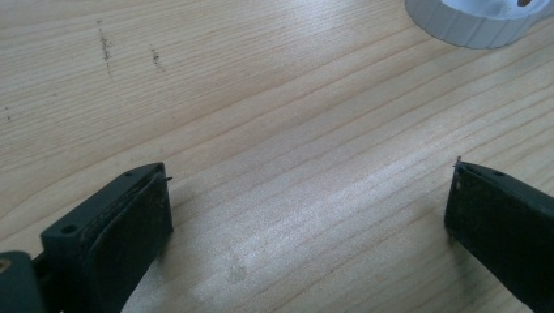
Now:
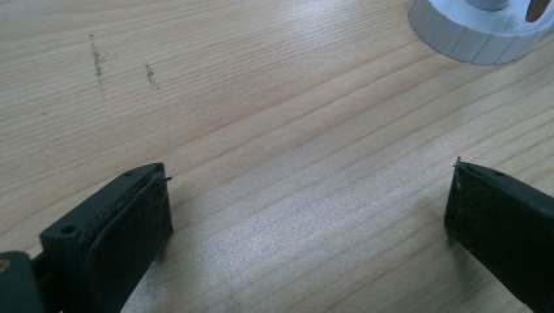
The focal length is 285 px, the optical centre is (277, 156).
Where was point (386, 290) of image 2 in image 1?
[382, 255]
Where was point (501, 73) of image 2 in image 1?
[494, 56]
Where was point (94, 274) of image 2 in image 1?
on the gripper
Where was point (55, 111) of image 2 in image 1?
[65, 92]
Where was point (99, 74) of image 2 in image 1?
[107, 58]
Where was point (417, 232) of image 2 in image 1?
[413, 203]
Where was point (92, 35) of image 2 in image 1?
[99, 22]
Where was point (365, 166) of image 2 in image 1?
[363, 142]
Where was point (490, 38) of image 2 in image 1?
[484, 22]
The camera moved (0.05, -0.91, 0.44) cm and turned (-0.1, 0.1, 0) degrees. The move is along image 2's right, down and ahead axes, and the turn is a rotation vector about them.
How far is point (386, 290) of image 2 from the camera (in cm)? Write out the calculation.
In image 1: (382, 255)
Lens distortion: small
Without the rotation = (382, 255) rotated by (0.1, -0.1, 0) degrees = (381, 254)
Parallax in y = 254 - 290 = -36 px
Pixels from centre = 254 - 156 = 98 px
Depth = (focal length · move down - pixels from centre · move ahead) / parallax = (285 · (-0.91) - 98 · 0.44) / (-36) = (-259.35 - 43.12) / (-36) = -302.47 / (-36) = 8.4 cm
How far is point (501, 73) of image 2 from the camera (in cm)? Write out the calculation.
In image 1: (494, 56)
Lens distortion: small
Without the rotation = (494, 56) rotated by (0.1, -0.1, 0) degrees = (493, 56)
Parallax in y = 56 - 73 = -17 px
Pixels from centre = 56 - 156 = -100 px
Depth = (focal length · move down - pixels from centre · move ahead) / parallax = (285 · (-0.91) - (-100) · 0.44) / (-17) = (-259.35 - (-44)) / (-17) = -215.35 / (-17) = 12.7 cm
